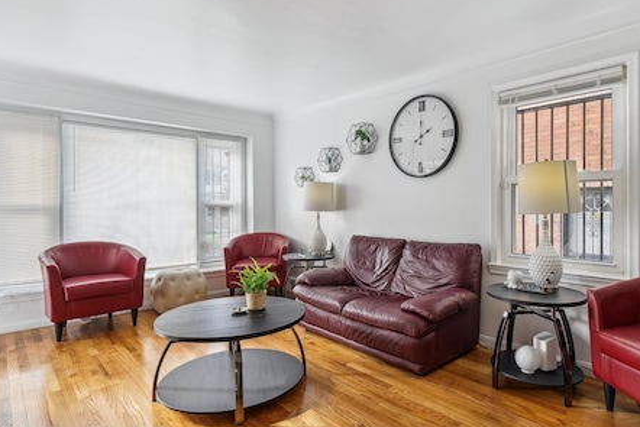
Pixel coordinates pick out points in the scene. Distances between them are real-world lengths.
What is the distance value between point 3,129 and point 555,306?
499 cm

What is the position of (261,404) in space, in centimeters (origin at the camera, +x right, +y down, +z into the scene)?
(-32, 111, 236)

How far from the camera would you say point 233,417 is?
2.28m

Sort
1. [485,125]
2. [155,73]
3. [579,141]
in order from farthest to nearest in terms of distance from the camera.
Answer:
1. [155,73]
2. [485,125]
3. [579,141]

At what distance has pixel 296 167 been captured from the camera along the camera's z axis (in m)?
5.32

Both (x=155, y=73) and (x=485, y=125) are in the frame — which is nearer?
(x=485, y=125)

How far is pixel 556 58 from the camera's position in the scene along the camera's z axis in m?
2.71

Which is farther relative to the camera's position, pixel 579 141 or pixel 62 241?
pixel 62 241

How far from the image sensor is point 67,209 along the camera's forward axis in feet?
14.6

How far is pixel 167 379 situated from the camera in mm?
2753

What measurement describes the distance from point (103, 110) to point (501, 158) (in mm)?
4109

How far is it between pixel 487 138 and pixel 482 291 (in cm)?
130

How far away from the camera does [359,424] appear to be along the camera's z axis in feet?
7.02

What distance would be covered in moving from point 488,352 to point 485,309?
0.35 metres

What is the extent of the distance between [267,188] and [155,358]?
2904 mm

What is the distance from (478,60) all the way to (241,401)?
3.10 meters

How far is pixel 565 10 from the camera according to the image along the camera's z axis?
2408 millimetres

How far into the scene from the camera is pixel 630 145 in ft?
7.71

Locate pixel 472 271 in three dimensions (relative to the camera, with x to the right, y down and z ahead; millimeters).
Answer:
(1253, 468, 3052)

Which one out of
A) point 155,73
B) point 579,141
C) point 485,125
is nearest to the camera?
point 579,141

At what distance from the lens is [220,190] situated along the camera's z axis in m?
5.49

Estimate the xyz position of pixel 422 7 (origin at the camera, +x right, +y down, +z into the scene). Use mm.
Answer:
(678, -1344, 2465)

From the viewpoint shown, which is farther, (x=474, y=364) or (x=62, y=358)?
(x=62, y=358)
